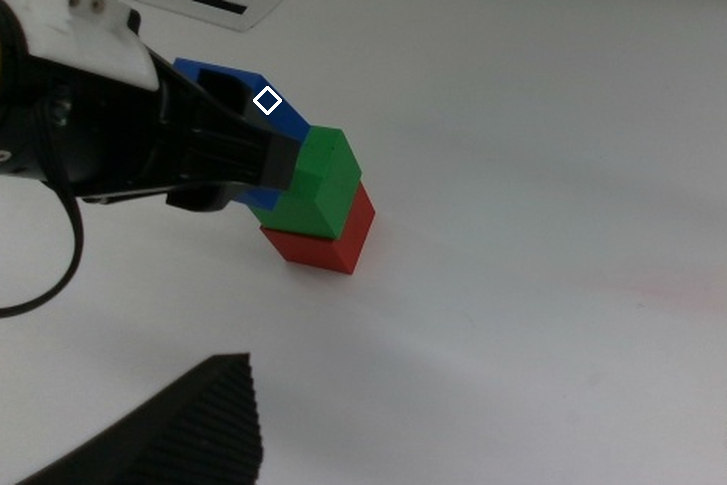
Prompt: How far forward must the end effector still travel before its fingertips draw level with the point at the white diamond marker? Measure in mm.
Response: 262

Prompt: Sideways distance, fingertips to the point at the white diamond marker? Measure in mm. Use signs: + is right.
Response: -115

